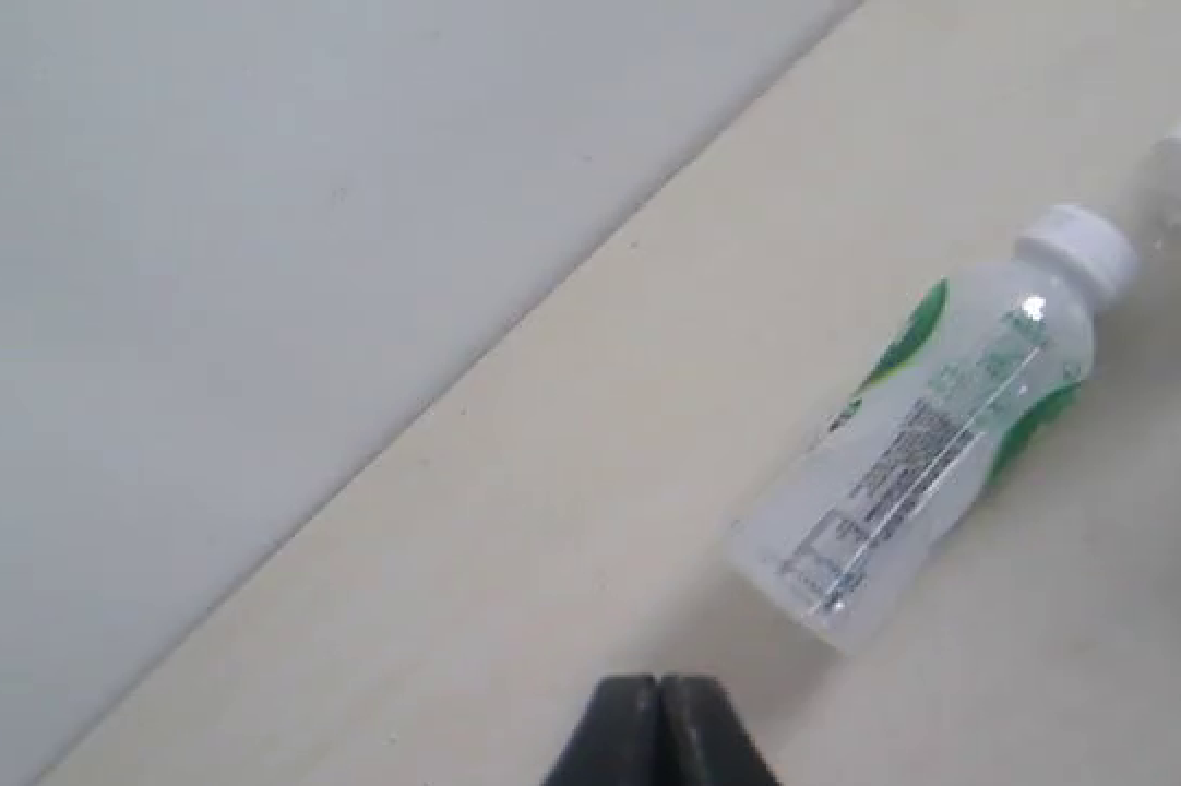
Please tell me how long the bottle at x=989, y=356 is. Reply in plain English. Somewhere around 17.1 cm.
What does the bottle at x=989, y=356 measure across? Reply in plain English. Roughly 5.5 cm.
